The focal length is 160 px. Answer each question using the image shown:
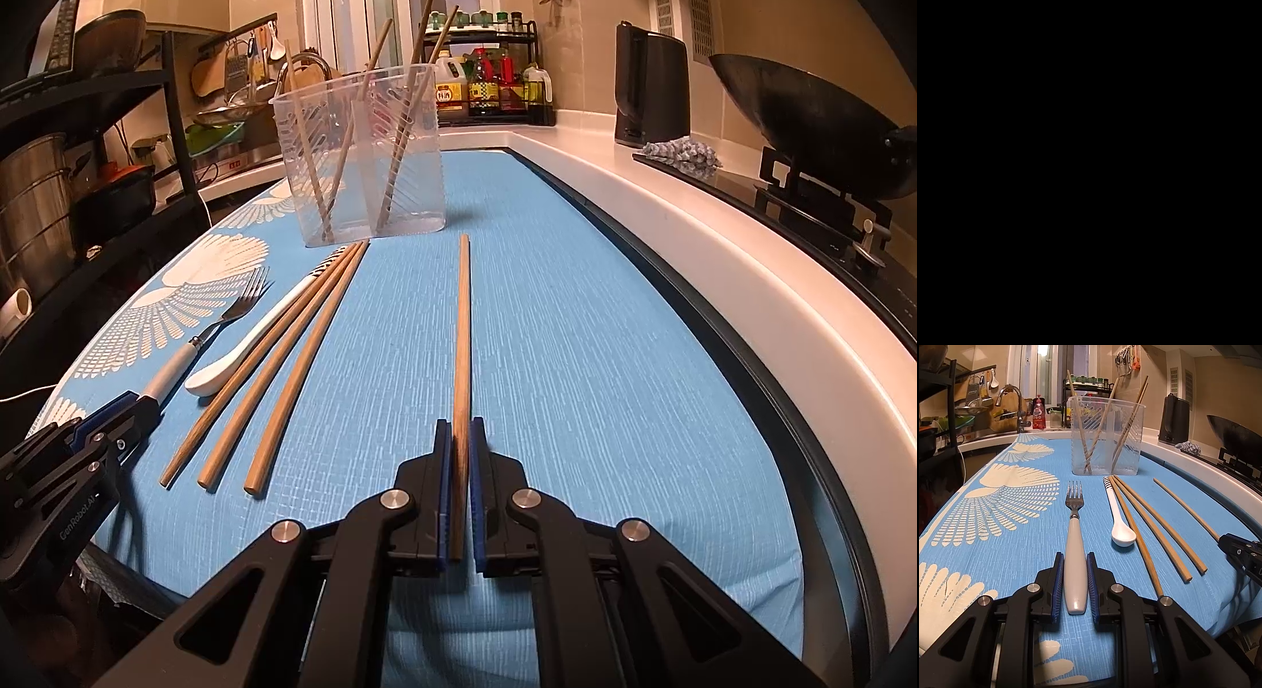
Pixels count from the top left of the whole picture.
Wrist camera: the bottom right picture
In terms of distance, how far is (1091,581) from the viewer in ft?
0.293

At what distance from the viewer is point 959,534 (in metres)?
0.131

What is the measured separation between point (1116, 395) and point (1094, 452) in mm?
1118

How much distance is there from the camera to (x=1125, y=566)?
12.8 centimetres

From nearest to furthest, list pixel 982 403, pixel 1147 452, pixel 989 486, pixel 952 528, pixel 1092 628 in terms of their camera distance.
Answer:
1. pixel 1092 628
2. pixel 952 528
3. pixel 989 486
4. pixel 1147 452
5. pixel 982 403

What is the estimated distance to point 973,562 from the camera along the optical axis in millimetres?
110

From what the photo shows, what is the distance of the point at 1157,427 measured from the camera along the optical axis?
0.899 m

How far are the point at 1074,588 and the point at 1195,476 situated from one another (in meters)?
0.388

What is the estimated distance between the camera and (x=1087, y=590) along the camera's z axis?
0.101 meters

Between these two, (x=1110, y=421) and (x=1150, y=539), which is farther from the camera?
(x=1110, y=421)

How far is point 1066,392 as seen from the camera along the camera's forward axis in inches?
37.48

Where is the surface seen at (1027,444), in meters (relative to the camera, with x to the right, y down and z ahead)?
(-0.237, -0.279, 0.547)

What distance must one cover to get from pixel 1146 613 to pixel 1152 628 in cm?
1.0

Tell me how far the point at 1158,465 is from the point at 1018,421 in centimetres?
100.7

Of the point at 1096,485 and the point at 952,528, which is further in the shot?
the point at 1096,485

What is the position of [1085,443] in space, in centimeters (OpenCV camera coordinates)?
(-0.8, -13.8, 28.3)

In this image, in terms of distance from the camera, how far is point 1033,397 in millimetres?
1036
